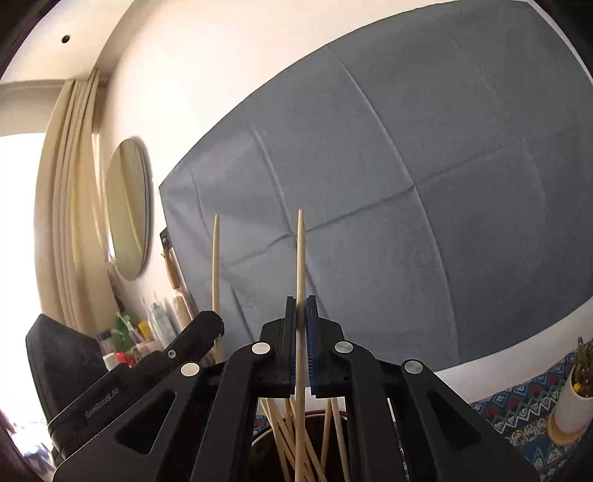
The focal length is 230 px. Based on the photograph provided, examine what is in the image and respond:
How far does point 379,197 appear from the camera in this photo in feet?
1.007

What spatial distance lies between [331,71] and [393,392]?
0.422 m

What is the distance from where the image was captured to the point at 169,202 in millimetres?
561

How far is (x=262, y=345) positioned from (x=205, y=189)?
0.470 meters

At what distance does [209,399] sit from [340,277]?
30.7cm

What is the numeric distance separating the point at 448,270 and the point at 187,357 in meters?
0.324

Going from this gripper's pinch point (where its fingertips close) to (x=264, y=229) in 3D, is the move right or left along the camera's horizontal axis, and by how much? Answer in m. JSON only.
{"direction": "left", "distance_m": 0.059}

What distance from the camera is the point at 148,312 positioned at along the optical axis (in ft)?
2.212

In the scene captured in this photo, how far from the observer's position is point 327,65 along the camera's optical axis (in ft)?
0.986

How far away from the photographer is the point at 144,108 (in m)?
0.609

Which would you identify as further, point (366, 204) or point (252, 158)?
point (252, 158)

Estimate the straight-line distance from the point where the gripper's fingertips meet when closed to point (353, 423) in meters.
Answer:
0.082

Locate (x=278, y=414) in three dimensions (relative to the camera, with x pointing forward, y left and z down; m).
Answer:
(0.148, 0.014, 0.135)

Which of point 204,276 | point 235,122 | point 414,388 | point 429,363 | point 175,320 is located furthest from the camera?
point 175,320

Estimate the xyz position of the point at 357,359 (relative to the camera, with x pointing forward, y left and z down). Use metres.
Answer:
(0.073, -0.022, 0.041)

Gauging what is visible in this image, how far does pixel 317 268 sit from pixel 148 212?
58.8 cm

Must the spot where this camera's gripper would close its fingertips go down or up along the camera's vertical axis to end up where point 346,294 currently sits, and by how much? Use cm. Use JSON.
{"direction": "down", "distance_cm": 4.0}

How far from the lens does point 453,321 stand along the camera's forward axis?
0.274 metres

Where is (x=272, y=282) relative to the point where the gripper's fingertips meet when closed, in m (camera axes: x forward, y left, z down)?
(0.293, 0.045, 0.031)

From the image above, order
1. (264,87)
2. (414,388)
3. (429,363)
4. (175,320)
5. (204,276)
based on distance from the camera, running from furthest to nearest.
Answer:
(175,320), (204,276), (264,87), (429,363), (414,388)

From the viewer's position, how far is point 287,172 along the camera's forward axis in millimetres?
373

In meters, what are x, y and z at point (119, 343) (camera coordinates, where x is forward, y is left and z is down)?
(0.720, 0.785, 0.432)

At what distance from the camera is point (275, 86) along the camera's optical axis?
1.169 ft

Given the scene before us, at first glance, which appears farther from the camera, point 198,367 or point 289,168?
point 289,168

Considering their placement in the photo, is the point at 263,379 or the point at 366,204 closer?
the point at 263,379

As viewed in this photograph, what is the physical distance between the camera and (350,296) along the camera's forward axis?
351 mm

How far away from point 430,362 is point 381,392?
13.70 inches
